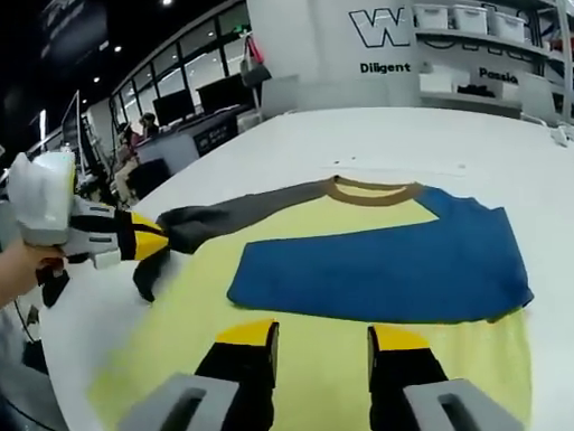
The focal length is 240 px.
In the real scene, the yellow garment at (316, 368) and the surface at (130, 259) are separated by 8.2 inches, point to point.
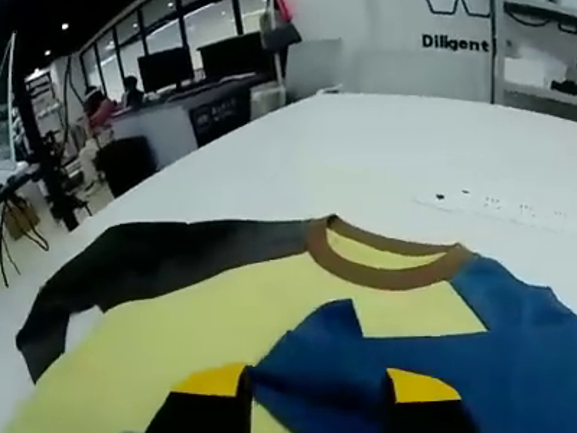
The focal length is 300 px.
In the real scene, the blue sleeve at (495, 347) and the surface at (162, 269) are separated by 10.8 inches, point to point.
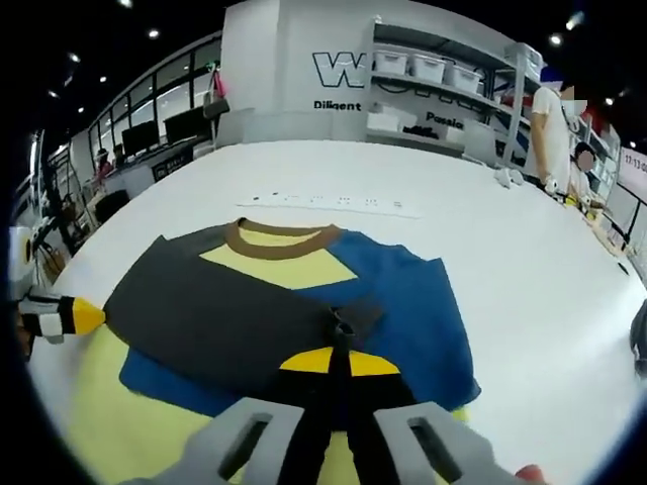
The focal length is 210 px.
In the real scene, the T-shirt at (303, 303) and the surface at (413, 244) are separated by 6.0 inches, point to point.
